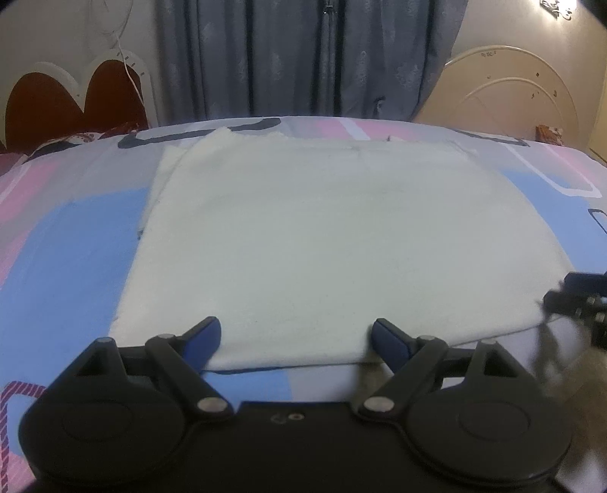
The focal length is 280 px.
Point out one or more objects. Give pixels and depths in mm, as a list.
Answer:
- white cloth [334,243]: 204 mm
- sheet [65,266]: 180 mm
- cream headboard [508,95]: 1097 mm

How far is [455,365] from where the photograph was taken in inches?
3.42

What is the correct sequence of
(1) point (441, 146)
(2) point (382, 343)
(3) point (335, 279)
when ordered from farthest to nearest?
(1) point (441, 146), (3) point (335, 279), (2) point (382, 343)

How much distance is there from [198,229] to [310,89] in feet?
3.80

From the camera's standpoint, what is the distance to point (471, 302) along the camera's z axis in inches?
6.62

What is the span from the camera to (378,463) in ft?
0.14

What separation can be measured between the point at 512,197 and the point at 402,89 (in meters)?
1.03

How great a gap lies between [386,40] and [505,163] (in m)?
0.92

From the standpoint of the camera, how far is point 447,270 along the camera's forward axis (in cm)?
18.8

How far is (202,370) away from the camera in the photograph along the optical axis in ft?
0.44

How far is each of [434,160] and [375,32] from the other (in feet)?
3.27

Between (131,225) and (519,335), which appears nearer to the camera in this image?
(519,335)

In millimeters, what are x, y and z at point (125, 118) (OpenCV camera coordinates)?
(-780, -636, 1004)

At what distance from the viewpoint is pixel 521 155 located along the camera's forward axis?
39.6 cm

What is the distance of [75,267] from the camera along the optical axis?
17.9 cm

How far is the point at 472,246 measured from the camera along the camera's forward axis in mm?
208

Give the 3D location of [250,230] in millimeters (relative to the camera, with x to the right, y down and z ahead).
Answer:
(-35, -21, 210)

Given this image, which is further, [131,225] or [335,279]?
[131,225]
